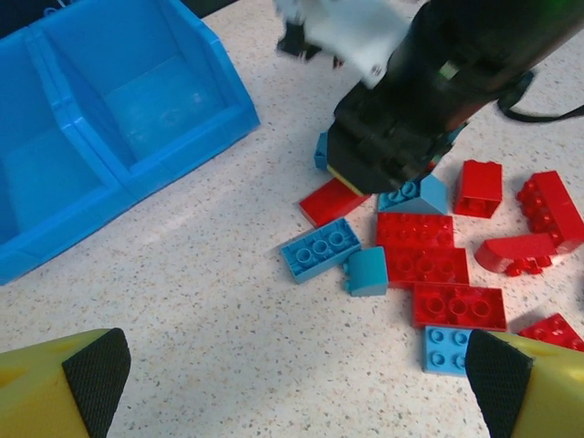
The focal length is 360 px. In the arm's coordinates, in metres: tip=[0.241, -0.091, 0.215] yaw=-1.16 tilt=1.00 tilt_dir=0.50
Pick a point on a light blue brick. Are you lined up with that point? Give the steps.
Light blue brick: at (317, 251)
Going straight down, the gripper lands at: (338, 397)
Error right in the picture: about -0.011 m
Error up in the picture: about 0.115 m
Picture right, in the arm's axes = (cos(yaw), sin(yaw)) = (cos(-1.16), sin(-1.16)) = (0.399, -0.917)
Picture up, in the arm's axes = (-sin(yaw), cos(yaw)) = (0.917, 0.399)
Move = error right * picture right + error up * picture up = -0.011 * (0.399, -0.917) + 0.115 * (0.917, 0.399) = (0.101, 0.056) m
New position = tip + move = (0.241, -0.091) + (0.101, 0.056) = (0.342, -0.035) m
Distance to move = sqrt(0.101^2 + 0.056^2) = 0.115 m
Lined up (within 0.02 m)? 0.115 >= 0.02, so no
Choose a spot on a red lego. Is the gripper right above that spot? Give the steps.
Red lego: at (469, 307)
Going straight down, the gripper lands at: (338, 397)
Error right in the picture: about 0.102 m
Error up in the picture: about 0.059 m
Picture right, in the arm's axes = (cos(yaw), sin(yaw)) = (cos(-1.16), sin(-1.16)) = (0.399, -0.917)
Picture up, in the arm's axes = (-sin(yaw), cos(yaw)) = (0.917, 0.399)
Move = error right * picture right + error up * picture up = 0.102 * (0.399, -0.917) + 0.059 * (0.917, 0.399) = (0.095, -0.070) m
New position = tip + move = (0.241, -0.091) + (0.095, -0.070) = (0.336, -0.161) m
Distance to move = sqrt(0.095^2 + (-0.070)^2) = 0.118 m
Lined up (within 0.02 m)? 0.118 >= 0.02, so no
